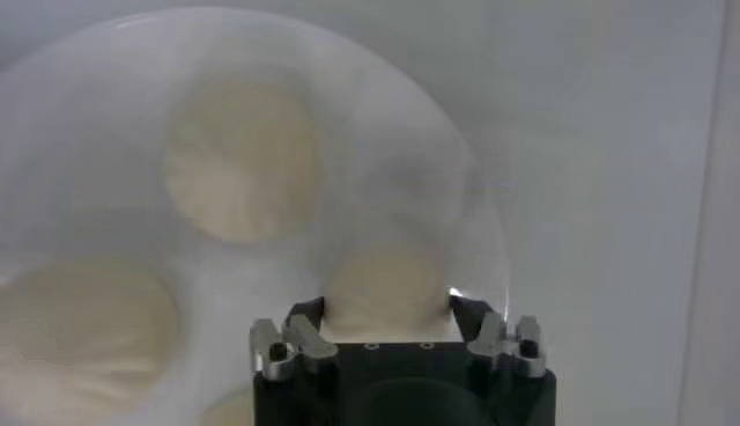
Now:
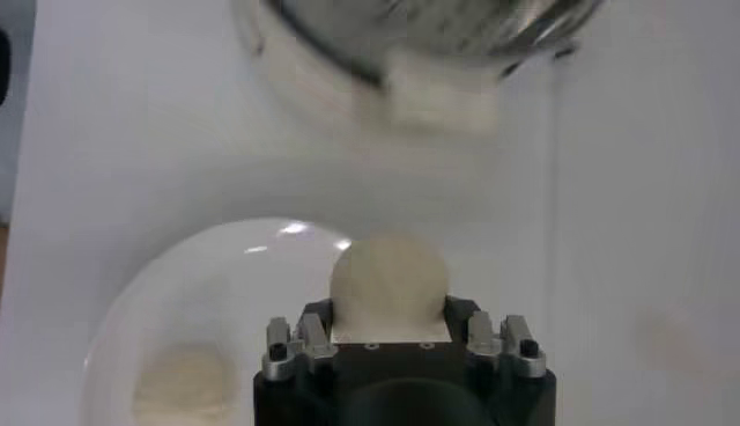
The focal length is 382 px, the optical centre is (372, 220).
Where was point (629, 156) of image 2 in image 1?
out of view
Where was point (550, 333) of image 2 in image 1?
[705, 275]
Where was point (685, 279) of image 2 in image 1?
out of view
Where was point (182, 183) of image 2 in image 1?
out of view
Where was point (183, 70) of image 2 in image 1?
out of view
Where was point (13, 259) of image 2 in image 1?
out of view
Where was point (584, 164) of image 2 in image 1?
out of view
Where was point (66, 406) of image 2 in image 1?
out of view
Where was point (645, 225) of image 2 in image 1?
out of view
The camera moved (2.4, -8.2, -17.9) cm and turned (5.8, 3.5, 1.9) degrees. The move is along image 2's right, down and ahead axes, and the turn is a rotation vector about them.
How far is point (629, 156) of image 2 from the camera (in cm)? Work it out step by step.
Same point in image 1: out of view, so can't triangulate
Depth ≈ 56.6 cm
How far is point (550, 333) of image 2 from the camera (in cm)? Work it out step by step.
Same point in image 1: (705, 275)
Lens distortion: small
Without the rotation = (705, 275) rotated by (-5.8, -3.5, -1.9) degrees = (674, 301)
Parallax in x = 674 − 550 = 124 px
Pixels from centre = 674 − 372 = 302 px
Depth = (focal length × move right − pixels from centre × move ahead) ÷ parallax = (382 × 2.4 − 302 × (-17.9)) ÷ 124 = (916.8 − (-5405.8)) ÷ 124 = 6322.6 ÷ 124 = 51.0 cm
